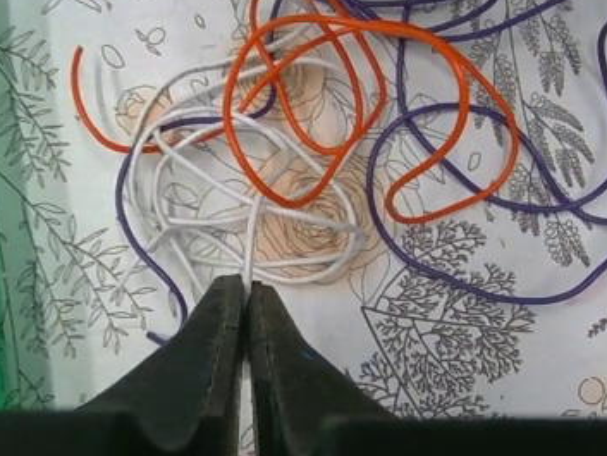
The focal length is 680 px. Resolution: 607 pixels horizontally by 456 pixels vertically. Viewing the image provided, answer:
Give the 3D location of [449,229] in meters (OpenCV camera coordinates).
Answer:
(0.041, 0.000, 0.194)

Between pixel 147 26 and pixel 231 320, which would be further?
pixel 147 26

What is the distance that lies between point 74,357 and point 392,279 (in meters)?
0.093

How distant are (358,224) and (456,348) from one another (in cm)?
4.4

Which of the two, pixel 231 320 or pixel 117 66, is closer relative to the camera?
pixel 231 320

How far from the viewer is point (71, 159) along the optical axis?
0.191 metres

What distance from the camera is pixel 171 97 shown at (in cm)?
19.2

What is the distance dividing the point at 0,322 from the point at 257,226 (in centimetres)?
7.9

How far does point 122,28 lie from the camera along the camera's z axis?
19.2 cm

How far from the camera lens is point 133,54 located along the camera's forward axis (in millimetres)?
192

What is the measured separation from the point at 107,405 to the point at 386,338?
0.124m

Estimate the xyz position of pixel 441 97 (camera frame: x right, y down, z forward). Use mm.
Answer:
(39, -37, 195)

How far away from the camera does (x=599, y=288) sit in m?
0.195

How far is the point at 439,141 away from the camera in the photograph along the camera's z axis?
7.67 inches

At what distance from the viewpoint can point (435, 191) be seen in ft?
0.637

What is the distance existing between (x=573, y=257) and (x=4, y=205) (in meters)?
0.163

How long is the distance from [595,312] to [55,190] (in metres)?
0.157

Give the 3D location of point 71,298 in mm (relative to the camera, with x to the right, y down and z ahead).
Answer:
(-67, 20, 190)

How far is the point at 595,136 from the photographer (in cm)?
19.6

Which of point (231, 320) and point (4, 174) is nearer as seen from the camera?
point (231, 320)

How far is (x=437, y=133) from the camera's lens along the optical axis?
19.5cm
